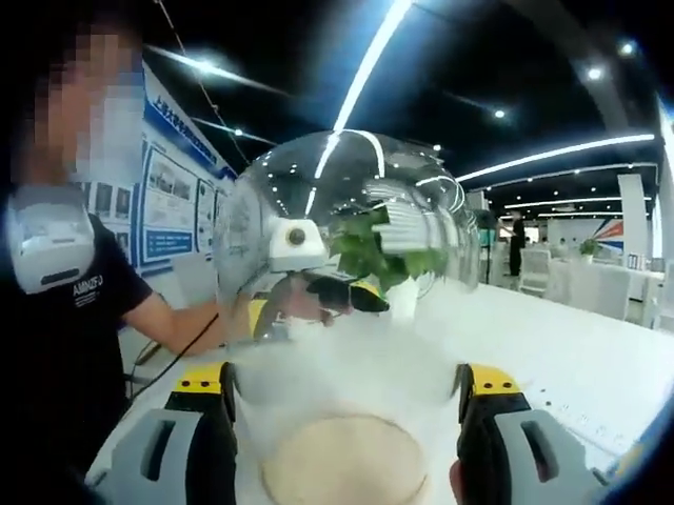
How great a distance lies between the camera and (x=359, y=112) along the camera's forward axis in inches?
106.07

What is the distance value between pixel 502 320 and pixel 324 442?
1.929 feet

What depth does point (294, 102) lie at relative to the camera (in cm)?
238.9

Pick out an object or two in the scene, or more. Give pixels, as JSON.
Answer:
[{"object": "dark short-sleeved shirt", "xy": [84, 305]}]

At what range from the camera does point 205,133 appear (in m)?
2.434

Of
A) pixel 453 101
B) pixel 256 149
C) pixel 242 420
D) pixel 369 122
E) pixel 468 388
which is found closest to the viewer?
pixel 468 388

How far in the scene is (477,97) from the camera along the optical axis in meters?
1.833

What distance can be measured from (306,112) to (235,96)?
1.056 meters

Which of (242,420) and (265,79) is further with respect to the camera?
(265,79)

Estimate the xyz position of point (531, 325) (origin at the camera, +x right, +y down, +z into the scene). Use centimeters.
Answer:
(51.3, 18.5, 43.6)

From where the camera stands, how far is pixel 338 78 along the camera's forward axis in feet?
6.296

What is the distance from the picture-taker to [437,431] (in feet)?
0.610

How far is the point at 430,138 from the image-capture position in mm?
3066

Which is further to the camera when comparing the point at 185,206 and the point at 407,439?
the point at 185,206

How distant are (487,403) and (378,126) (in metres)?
3.679

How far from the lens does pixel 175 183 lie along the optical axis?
1.831m

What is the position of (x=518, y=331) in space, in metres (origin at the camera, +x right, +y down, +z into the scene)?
(0.440, 0.186, 0.418)

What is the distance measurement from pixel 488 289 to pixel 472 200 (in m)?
3.964
